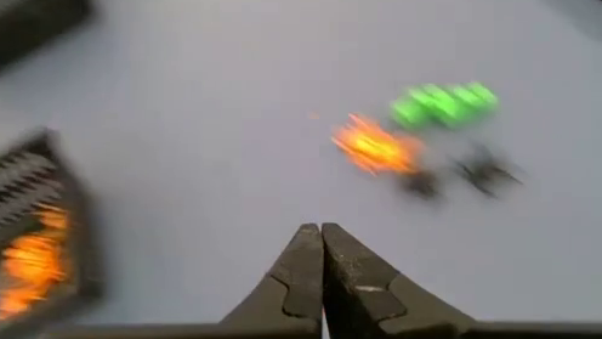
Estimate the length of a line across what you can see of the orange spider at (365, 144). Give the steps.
True size ≈ 5.5 cm
Edges: (336, 133), (417, 165)
Apparent size = √((417 - 336)² + (165 - 133)²) = 87 px
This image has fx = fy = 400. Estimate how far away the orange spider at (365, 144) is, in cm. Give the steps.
Distance from the camera = focal length × true size / apparent size = 400 × 5.5 / 87 = 25.3 cm
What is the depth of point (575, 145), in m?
0.218
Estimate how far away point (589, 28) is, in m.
0.251
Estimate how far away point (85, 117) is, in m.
0.316
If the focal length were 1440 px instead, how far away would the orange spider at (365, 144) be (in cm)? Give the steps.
Distance from the camera = focal length × true size / apparent size = 1440 × 5.5 / 87 = 91.0 cm
